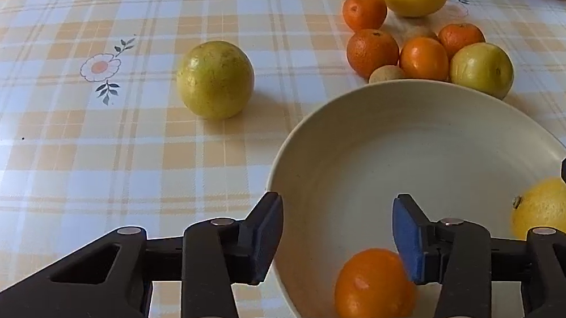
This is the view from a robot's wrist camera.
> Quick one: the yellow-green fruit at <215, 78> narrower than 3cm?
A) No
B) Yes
A
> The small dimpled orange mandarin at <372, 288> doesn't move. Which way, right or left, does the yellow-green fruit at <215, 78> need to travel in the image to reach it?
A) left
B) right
B
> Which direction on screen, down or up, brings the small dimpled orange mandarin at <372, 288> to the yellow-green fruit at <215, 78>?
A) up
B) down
A
